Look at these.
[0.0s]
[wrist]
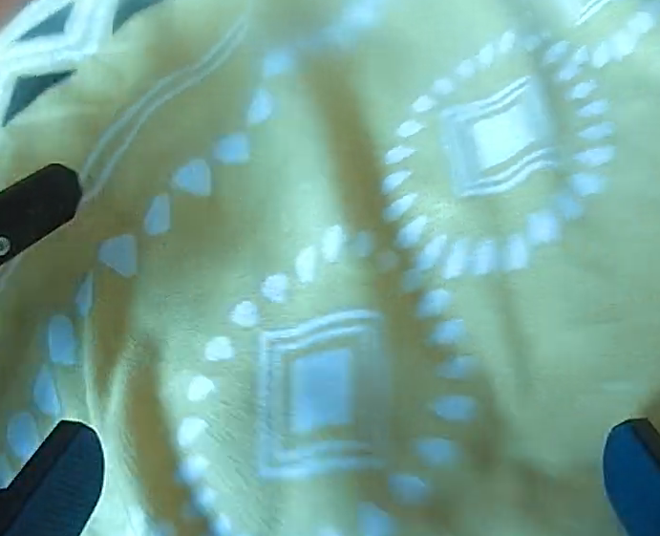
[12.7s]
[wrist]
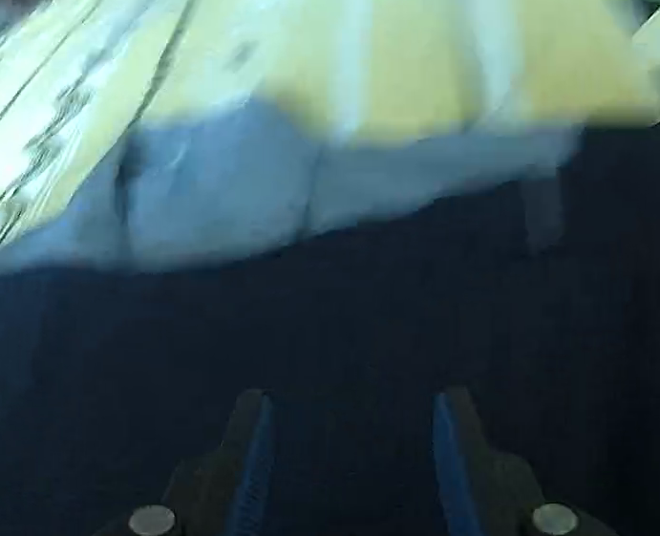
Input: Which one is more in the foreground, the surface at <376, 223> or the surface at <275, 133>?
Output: surface at <376, 223>
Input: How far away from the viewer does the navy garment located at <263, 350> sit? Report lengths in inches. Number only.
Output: 7.9
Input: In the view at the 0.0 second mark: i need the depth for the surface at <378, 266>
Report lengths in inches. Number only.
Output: 6.2
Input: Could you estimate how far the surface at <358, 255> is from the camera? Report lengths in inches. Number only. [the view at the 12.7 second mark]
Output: 8.3
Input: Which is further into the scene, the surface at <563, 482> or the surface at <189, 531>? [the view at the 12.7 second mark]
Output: surface at <563, 482>
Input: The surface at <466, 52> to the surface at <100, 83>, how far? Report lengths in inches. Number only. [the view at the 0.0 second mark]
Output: 6.0
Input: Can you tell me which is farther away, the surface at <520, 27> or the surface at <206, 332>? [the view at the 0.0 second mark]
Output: surface at <520, 27>
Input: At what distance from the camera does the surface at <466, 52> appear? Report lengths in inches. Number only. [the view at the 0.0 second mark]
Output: 7.6
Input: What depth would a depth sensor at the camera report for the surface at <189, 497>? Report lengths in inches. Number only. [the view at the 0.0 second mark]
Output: 5.3
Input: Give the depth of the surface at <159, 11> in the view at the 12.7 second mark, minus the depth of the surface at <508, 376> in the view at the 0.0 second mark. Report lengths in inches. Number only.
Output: 16.1
